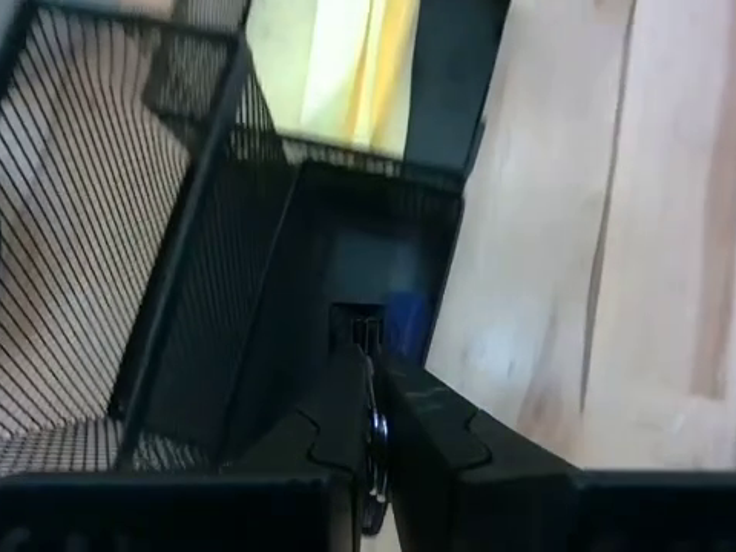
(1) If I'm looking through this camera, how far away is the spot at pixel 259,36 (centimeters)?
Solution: ~20.3 centimeters
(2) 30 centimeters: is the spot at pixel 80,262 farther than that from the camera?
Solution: no
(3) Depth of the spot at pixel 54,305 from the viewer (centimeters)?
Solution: ~19.7 centimeters
